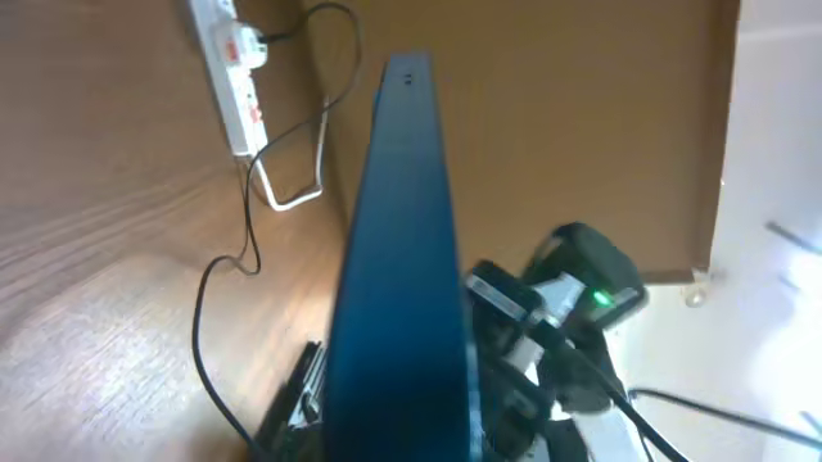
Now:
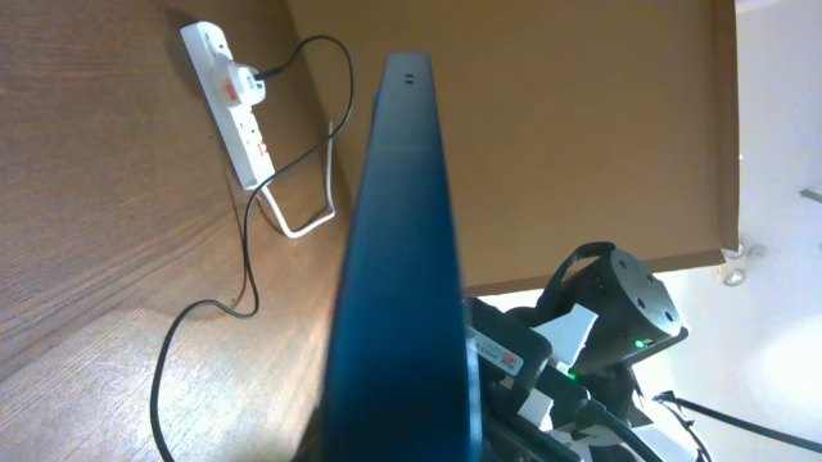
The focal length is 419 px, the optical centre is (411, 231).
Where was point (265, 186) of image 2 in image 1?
[259, 156]
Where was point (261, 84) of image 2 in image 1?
[263, 47]
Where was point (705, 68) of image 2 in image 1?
[701, 92]
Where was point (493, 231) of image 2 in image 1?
[477, 227]
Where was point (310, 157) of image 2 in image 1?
[302, 130]
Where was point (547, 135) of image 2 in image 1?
[542, 138]
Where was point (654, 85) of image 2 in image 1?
[650, 102]
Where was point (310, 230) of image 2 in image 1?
[296, 205]
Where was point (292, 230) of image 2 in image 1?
[278, 202]
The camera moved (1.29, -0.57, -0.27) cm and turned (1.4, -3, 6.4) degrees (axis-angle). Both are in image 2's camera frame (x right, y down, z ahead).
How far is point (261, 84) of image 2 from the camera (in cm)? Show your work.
Match in image 1: (263, 47)
Lens distortion: small
Without the rotation = (263, 47) rotated by (-1.4, 3, -6.4) degrees = (270, 78)
Shift in x = 270 - 261 = 9 px, too small to triangulate
Estimated depth ≈ 53.6 cm
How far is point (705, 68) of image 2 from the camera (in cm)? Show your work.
Match in image 1: (701, 92)
Lens distortion: small
Without the rotation = (701, 92) rotated by (-1.4, 3, -6.4) degrees = (714, 65)
Shift in x = 714 - 705 = 9 px, too small to triangulate
Estimated depth ≈ 75.1 cm
